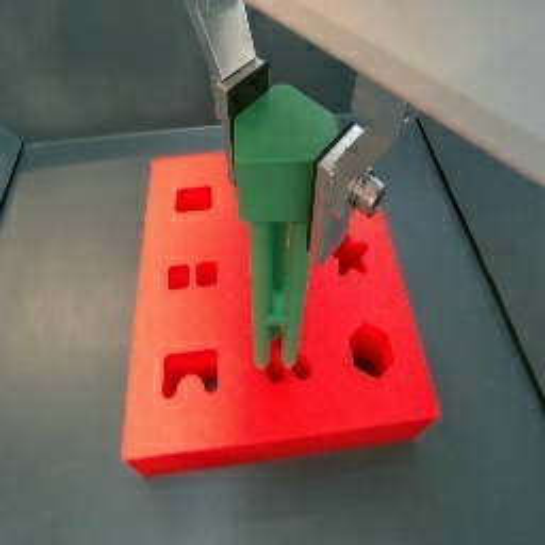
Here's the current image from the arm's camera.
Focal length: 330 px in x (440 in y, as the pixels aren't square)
Query: Pixel (41, 446) closer than pixel (262, 113)?
Result: nope
Query: Camera distance of pixel (403, 171), in inches?
Result: 16.4 inches
Query: Please report the distance between the lens and pixel (473, 207). In inches, please.
Result: 14.6 inches
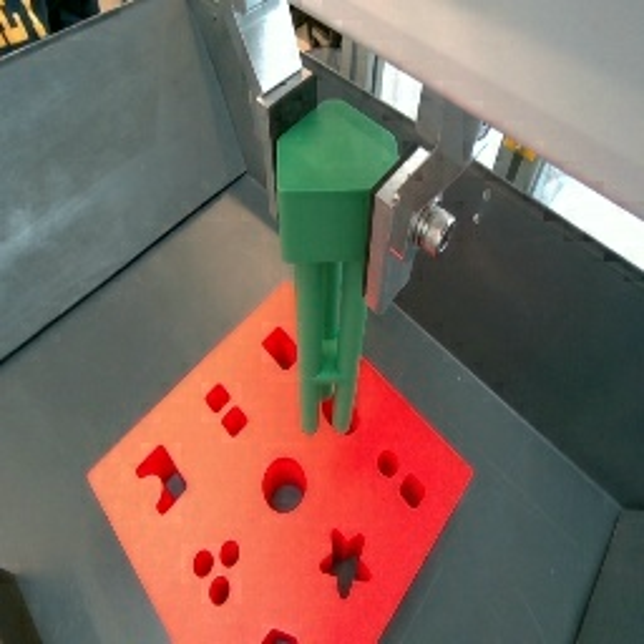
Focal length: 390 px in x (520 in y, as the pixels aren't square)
Query: Pixel (149, 620) closer than pixel (189, 59)?
Result: yep
Query: Camera distance of pixel (91, 28), in inches?
Result: 18.2 inches
Query: Please report the distance between the lens and pixel (484, 187). In inches, please.
Result: 13.3 inches
